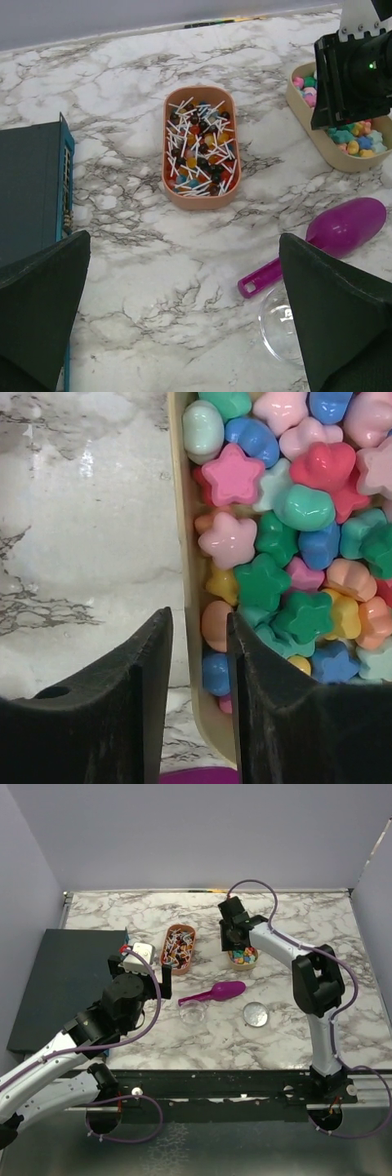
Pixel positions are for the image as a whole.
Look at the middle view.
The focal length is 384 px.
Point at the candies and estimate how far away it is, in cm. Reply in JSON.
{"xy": [317, 521], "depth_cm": 14.3}
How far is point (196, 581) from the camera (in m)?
0.166
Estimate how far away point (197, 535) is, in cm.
16.5
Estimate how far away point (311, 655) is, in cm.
17.5
